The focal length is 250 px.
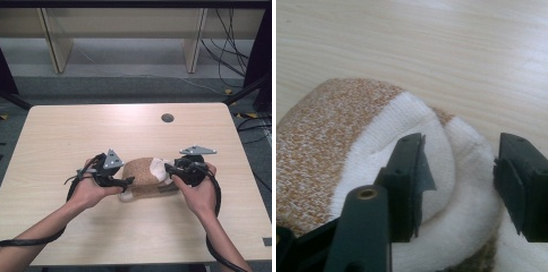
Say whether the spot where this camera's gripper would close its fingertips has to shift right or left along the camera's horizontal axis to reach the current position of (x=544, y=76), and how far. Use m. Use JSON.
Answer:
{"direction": "right", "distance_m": 0.102}

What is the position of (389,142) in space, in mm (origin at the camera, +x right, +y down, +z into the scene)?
(-10, 3, 124)

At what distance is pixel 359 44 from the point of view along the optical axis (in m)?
0.30

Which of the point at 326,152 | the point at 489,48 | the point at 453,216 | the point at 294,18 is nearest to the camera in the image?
the point at 453,216

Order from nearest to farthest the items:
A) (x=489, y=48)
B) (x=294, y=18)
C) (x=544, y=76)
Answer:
1. (x=544, y=76)
2. (x=489, y=48)
3. (x=294, y=18)

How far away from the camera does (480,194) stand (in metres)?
0.10

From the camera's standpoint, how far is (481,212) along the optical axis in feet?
0.31

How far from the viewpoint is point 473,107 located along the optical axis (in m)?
0.22

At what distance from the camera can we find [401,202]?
0.07 meters

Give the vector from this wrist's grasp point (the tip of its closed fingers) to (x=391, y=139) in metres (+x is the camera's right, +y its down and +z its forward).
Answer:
(-0.031, -0.004, 0.013)

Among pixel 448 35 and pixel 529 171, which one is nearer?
pixel 529 171

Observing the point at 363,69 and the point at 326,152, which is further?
the point at 363,69

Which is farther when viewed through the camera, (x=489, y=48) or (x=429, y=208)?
(x=489, y=48)

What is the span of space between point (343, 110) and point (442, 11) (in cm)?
22.7

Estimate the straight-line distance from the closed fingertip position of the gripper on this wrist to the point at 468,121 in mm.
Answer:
103

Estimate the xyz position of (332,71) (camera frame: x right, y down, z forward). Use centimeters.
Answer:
(-8.7, -7.2, 28.1)

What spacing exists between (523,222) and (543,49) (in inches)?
8.81

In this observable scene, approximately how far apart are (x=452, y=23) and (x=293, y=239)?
0.29 meters

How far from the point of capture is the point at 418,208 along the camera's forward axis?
81 mm

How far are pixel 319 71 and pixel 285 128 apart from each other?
0.15 m

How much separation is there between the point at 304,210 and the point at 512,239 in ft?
0.40

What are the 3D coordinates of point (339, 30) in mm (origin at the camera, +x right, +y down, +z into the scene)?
(-92, -136, 326)

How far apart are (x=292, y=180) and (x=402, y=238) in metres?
0.08

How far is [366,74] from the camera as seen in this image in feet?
0.87

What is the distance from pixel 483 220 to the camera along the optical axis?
0.306ft

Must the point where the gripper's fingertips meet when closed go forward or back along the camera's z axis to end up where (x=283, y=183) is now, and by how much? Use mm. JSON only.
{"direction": "forward", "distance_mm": 22}

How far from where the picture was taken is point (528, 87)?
214mm
